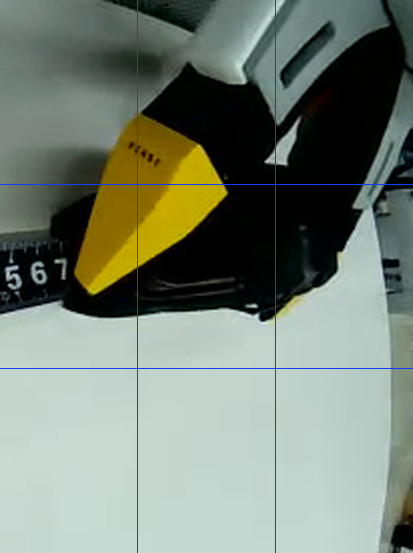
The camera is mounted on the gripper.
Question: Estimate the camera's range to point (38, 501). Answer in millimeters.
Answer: About 136 millimetres.

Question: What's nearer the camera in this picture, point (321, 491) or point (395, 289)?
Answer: Point (321, 491).

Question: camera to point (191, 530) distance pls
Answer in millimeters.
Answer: About 198 millimetres.

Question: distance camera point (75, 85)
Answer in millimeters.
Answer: About 168 millimetres.

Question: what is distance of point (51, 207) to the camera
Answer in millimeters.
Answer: About 153 millimetres.

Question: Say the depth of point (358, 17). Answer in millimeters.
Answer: About 109 millimetres.

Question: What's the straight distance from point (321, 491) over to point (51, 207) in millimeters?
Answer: About 315 millimetres.

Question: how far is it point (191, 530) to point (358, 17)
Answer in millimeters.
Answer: About 236 millimetres.

